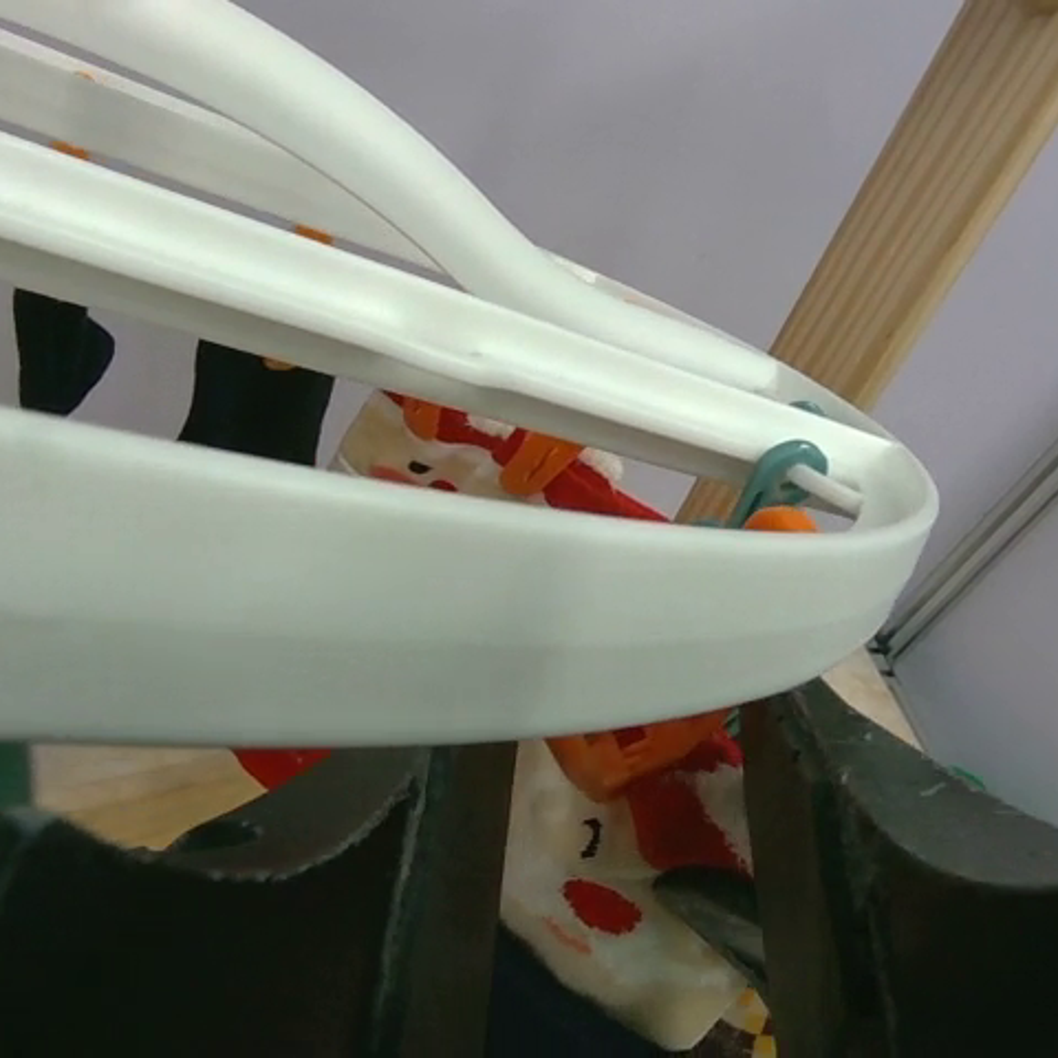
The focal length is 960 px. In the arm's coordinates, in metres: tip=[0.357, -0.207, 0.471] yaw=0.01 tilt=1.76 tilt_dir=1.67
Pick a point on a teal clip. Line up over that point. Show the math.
Teal clip: at (772, 490)
Spot straight below the gripper: (575, 730)
Offset right in the picture ~ 0.015 m
Offset up in the picture ~ 0.023 m
Picture right, in the arm's axes = (cos(yaw), sin(yaw)) = (cos(0.01), sin(0.01)) = (1.000, 0.010)
Picture up, in the arm's axes = (-sin(yaw), cos(yaw)) = (-0.010, 1.000)
Move = offset right * picture right + offset up * picture up = 0.015 * (1.000, 0.010) + 0.023 * (-0.010, 1.000) = (0.015, 0.023) m
New position = tip + move = (0.357, -0.207) + (0.015, 0.023) = (0.372, -0.184) m
Length of the move = sqrt(0.015**2 + 0.023**2) = 0.027 m
Lined up before the move (within 0.02 m)? 0.027 >= 0.02, so no
